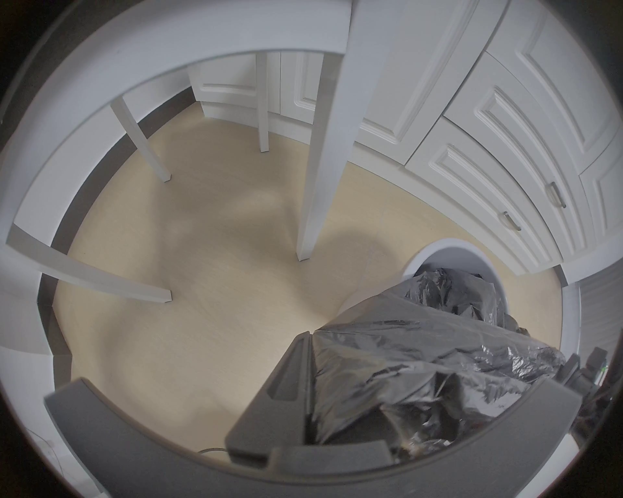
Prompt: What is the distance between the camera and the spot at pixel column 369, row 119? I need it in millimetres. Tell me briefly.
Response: The spot at pixel column 369, row 119 is at a depth of 344 mm.

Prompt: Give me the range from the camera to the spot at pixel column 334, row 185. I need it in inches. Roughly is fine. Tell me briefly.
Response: Along the camera's viewing axis, the spot at pixel column 334, row 185 is 6 in out.

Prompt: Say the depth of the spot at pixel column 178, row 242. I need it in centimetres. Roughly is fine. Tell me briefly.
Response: Measured from the camera, the spot at pixel column 178, row 242 is 35 cm away.

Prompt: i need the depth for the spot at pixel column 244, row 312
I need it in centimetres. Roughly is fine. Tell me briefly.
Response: The spot at pixel column 244, row 312 lies at roughly 32 cm from the camera.

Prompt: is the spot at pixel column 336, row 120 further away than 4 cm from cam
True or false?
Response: True.

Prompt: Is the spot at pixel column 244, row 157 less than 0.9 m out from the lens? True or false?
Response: True.

